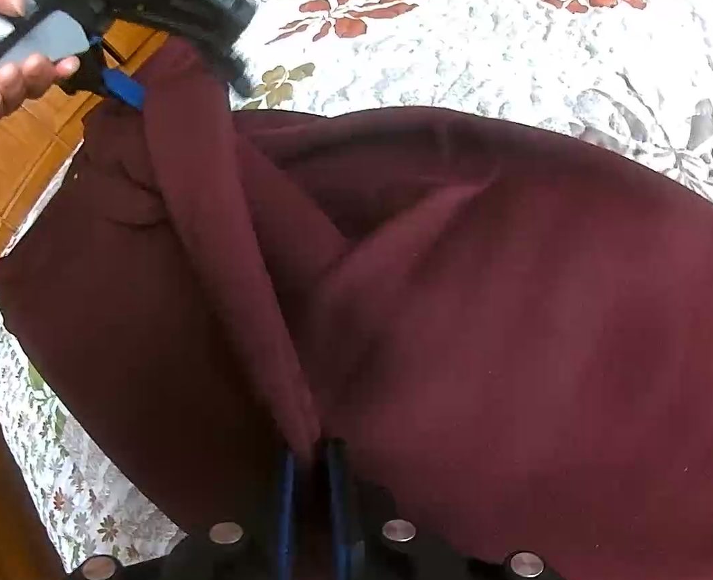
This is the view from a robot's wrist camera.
**Point <576, 473> nearer to the lens than point <211, 480>? (yes/no)**
yes

**Point <569, 388>: more than 20 cm from the lens or not? (yes/no)**
no

**What's the spatial distance between point <291, 175> and point <286, 306>? Answer in a sentence.**
The distance of point <291, 175> from point <286, 306> is about 6.8 cm.

